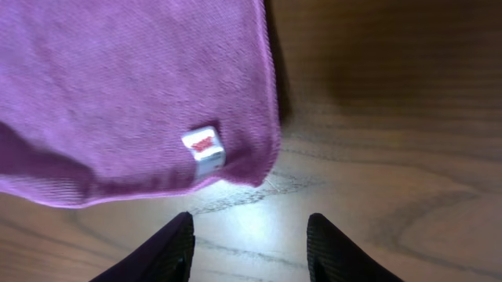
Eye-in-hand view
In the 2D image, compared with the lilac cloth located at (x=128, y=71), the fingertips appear lower.
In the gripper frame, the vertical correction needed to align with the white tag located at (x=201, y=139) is 5 millimetres up.
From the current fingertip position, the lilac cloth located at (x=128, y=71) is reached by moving 77 millimetres left, 44 millimetres up and 92 millimetres forward.
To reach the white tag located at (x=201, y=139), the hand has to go left.
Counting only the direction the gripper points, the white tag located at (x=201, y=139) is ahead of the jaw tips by 72 millimetres.
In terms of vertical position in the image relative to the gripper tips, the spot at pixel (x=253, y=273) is further down.
